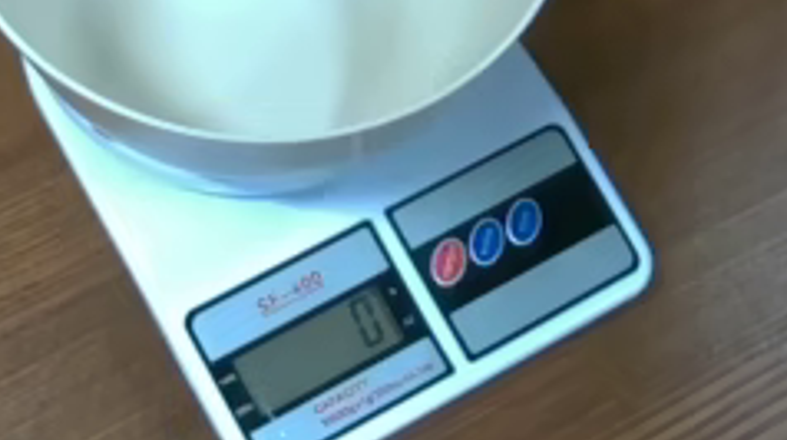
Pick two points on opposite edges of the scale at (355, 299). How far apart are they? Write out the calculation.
Real span ≈ 14.9 cm
Opposite edges: (143, 292), (542, 79)
Apparent span = √((542 - 143)² + (292 - 79)²) = 452 px
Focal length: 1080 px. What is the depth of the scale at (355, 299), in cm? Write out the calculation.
Distance = focal length · real span / apparent span = 1080 · 14.9 / 452 = 35.6 cm
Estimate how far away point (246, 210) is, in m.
0.34
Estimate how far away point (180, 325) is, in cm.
32.8
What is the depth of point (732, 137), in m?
0.38
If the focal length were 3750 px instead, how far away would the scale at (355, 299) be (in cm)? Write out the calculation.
Distance = focal length · real span / apparent span = 3750 · 14.9 / 452 = 123.6 cm
